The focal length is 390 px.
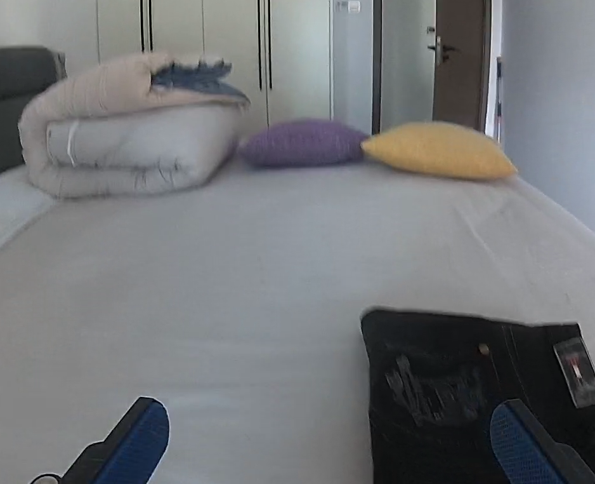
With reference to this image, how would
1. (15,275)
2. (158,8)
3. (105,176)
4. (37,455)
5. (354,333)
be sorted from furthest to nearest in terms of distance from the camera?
(158,8), (105,176), (15,275), (354,333), (37,455)

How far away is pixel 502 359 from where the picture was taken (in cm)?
42.7

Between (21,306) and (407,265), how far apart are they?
0.761 metres

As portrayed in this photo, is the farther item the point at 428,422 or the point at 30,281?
the point at 30,281

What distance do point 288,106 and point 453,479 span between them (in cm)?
270.5

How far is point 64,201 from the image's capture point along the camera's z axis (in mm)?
1211

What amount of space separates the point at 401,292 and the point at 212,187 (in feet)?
2.400

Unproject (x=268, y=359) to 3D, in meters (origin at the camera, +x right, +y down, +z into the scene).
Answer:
(-0.040, 0.152, 0.498)

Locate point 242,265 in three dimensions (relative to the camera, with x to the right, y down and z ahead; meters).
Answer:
(-0.102, 0.042, 0.728)

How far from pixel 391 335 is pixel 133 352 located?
365 mm

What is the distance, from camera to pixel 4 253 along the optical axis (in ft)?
2.868

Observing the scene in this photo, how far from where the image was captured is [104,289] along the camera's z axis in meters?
0.675

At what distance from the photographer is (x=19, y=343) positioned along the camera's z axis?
543mm

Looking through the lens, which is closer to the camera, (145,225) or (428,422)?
(428,422)

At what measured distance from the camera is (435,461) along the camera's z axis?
318 mm

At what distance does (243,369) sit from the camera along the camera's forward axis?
483mm

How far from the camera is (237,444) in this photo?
1.239 feet

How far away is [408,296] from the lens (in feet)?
2.007

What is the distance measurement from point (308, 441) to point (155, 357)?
10.06 inches

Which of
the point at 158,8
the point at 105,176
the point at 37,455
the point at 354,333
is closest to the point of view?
the point at 37,455

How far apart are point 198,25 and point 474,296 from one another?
2.550m

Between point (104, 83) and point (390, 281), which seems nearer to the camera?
point (390, 281)

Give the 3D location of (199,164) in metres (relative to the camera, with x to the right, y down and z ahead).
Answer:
(-0.284, -0.228, 1.107)
